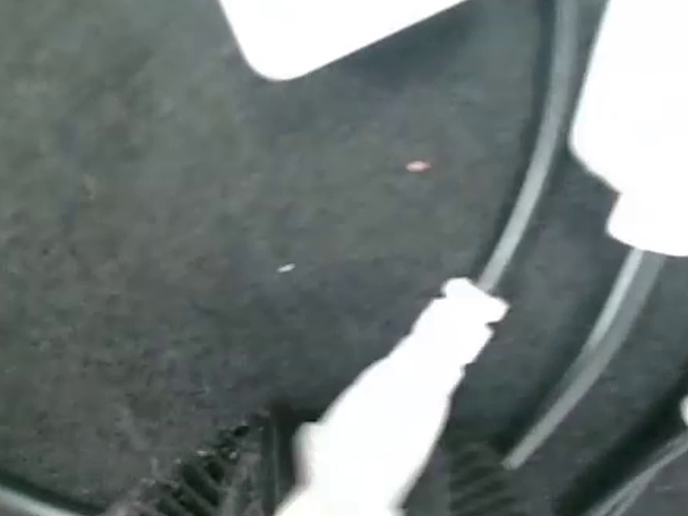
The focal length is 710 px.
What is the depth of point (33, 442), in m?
0.13
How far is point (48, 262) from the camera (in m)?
0.11
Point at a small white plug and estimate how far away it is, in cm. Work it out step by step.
Pixel: (362, 456)
Endpoints: (328, 409), (428, 457)
Size in pixels = sqrt((428 - 328)^2 + (457 - 409)^2) = 111 px
True size: about 1.8 cm
Distance from the camera = focal length * true size / size in pixels = 710 * 1.8 / 111 = 11.5 cm
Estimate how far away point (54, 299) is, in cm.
11.3
